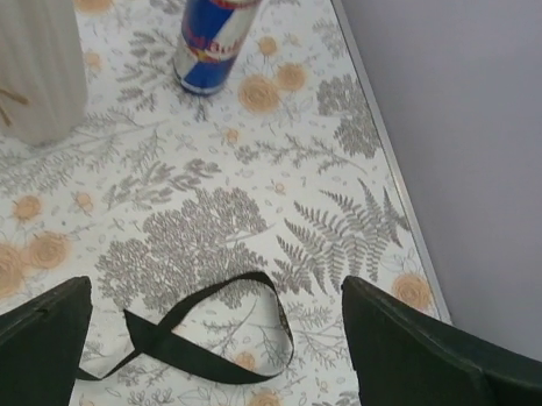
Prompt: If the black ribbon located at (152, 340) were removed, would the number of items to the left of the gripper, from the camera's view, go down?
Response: Yes

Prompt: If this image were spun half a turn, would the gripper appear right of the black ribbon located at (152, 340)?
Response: No

